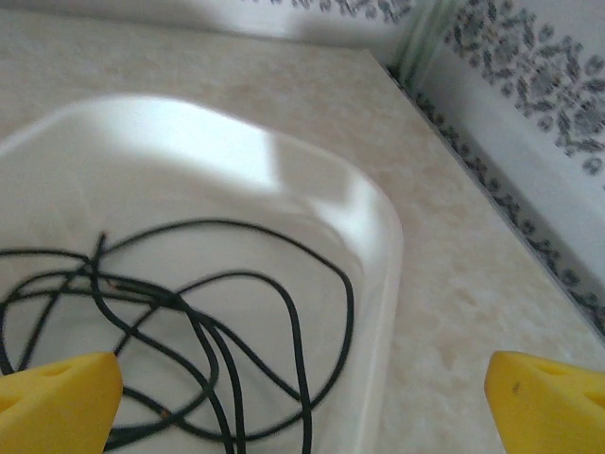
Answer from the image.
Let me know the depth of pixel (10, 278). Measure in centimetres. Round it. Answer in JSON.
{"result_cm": 17}
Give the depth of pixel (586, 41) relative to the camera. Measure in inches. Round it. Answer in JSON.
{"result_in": 12}
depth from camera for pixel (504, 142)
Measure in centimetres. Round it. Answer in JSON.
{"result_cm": 38}
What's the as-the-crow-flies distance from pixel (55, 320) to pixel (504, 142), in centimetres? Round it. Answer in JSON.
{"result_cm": 41}
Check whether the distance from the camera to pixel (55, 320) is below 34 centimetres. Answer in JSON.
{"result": true}
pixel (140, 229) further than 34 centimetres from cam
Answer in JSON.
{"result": false}
